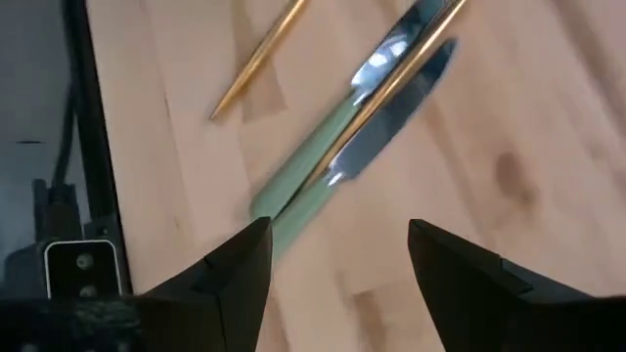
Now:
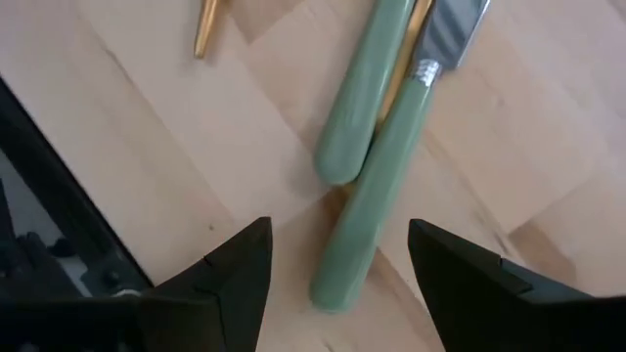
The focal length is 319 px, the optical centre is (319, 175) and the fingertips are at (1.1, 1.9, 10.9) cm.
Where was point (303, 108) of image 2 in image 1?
[258, 171]
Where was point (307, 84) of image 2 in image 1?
[266, 158]
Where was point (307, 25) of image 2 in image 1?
[279, 127]
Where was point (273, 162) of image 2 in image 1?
[229, 197]
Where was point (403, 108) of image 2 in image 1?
[312, 192]
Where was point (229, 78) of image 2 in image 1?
[225, 139]
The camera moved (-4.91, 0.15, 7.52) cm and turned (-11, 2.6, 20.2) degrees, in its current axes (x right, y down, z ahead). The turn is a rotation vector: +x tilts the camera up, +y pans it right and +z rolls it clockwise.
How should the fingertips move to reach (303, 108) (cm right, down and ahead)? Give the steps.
Match in image 1: (258, 171)
Lens distortion: small
Without the rotation = (258, 171) rotated by (11, -2.6, -20.2) degrees = (234, 134)
Disparity in x = 234 - 303 = -69 px
Pixels from centre = 234 - 319 = -85 px
Depth = (focal length · move right - pixels from centre · move ahead) / disparity = (319 · (-4.91) - (-85) · 7.52) / (-69) = (-1566.29 - (-639.2)) / (-69) = -927.09 / (-69) = 13.4 cm
Right of the camera = (x - centre x) · depth / focal length = (303 - 319) · 13.4 / 319 = -0.7 cm
Down from the camera = (y - centre y) · depth / focal length = (108 - 175) · 13.4 / 319 = -2.8 cm
From the fingertips = (right, down, depth) - fingertips = (-0.7, -2.8, 13.4) - (1.1, 1.9, 10.9) = (-1.8, -4.7, 2.5) cm
Between the fingers? no
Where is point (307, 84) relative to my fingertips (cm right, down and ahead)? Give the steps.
Match in image 1: (266, 158)
Lens distortion: small
Without the rotation = (266, 158) rotated by (11, -2.6, -20.2) degrees = (236, 119)
Disparity in x = 236 - 307 = -71 px
Pixels from centre = 236 - 319 = -83 px
Depth = (focal length · move right - pixels from centre · move ahead) / disparity = (319 · (-4.91) - (-83) · 7.52) / (-71) = (-1566.29 - (-624.16)) / (-71) = -942.13 / (-71) = 13.3 cm
Right of the camera = (x - centre x) · depth / focal length = (307 - 319) · 13.3 / 319 = -0.5 cm
Down from the camera = (y - centre y) · depth / focal length = (84 - 175) · 13.3 / 319 = -3.8 cm
From the fingertips = (right, down, depth) - fingertips = (-0.5, -3.8, 13.3) - (1.1, 1.9, 10.9) = (-1.6, -5.7, 2.4) cm
Between the fingers? no
